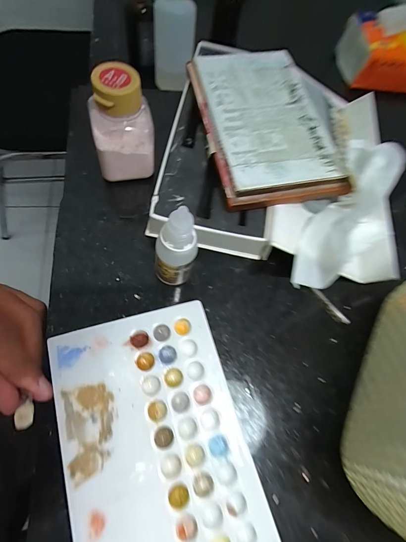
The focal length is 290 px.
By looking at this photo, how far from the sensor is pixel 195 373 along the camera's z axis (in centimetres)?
17.4

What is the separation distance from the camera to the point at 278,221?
20.8 centimetres

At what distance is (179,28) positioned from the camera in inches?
12.79

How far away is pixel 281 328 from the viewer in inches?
8.08

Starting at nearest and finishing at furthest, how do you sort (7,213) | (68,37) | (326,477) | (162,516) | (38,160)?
(162,516), (326,477), (38,160), (68,37), (7,213)

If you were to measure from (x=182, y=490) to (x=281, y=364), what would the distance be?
92mm

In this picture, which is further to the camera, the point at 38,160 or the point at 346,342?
the point at 38,160

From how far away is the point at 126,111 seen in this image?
0.19 metres

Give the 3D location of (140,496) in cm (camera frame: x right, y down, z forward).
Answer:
(-3.1, 11.3, 14.5)

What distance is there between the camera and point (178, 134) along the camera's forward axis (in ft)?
0.76

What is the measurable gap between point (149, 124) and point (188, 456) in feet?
0.68

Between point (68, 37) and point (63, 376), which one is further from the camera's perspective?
point (68, 37)

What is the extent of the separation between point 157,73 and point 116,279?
1.000 ft

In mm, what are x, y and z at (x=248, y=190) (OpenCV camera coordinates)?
(31, -55, 200)

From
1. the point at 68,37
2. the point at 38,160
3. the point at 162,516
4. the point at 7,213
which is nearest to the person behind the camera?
the point at 162,516

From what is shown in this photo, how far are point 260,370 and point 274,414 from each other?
0.03 meters

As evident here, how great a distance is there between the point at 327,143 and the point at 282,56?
0.10 meters

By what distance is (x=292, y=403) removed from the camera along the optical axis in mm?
185

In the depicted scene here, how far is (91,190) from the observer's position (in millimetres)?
227

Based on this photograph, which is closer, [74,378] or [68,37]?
[74,378]

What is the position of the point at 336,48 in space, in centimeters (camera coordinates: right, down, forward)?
(21.8, -36.3, 47.4)

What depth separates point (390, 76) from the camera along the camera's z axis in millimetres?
427

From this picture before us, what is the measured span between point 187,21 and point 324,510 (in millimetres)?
452
